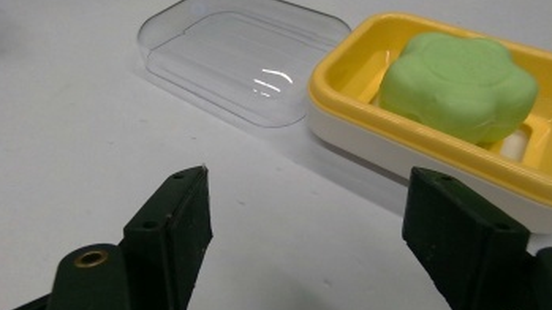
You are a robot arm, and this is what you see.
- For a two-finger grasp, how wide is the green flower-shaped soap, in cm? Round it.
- Roughly 6 cm.
